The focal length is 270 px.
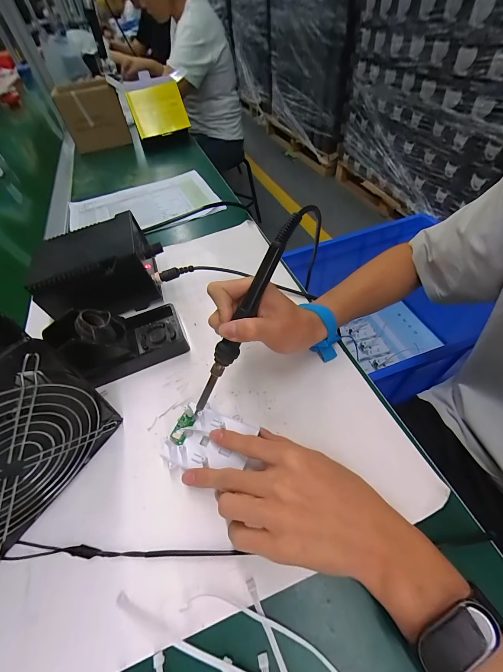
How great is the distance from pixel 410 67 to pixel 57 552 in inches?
64.35

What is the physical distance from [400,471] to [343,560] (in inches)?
4.03

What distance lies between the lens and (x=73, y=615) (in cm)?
20.1

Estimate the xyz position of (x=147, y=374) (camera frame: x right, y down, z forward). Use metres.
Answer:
(-0.127, 0.047, 0.332)

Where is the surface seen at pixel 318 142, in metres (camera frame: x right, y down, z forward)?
(0.444, -1.276, 1.798)

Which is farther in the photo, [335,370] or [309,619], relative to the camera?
[335,370]

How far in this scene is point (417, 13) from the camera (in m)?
0.955

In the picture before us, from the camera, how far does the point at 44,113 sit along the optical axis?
1612 mm

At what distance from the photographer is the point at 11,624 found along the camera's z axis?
0.656 feet

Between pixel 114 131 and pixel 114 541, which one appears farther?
pixel 114 131

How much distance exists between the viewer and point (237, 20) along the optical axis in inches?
60.87

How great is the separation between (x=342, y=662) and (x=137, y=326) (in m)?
0.364

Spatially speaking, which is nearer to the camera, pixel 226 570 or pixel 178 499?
pixel 226 570

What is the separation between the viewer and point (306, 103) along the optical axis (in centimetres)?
180.1

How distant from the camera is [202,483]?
0.237 metres

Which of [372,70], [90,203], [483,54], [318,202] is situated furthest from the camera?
[318,202]

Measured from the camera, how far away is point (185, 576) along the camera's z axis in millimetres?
212

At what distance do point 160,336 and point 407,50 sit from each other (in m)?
1.459

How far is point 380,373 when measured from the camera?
49.2 cm

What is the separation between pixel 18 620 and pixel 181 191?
664 mm

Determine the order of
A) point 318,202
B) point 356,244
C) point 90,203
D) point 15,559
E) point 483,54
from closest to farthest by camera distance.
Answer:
point 15,559, point 90,203, point 356,244, point 483,54, point 318,202

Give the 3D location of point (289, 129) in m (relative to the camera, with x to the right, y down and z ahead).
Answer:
(0.304, -1.635, 2.159)

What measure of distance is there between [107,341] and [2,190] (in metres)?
0.759
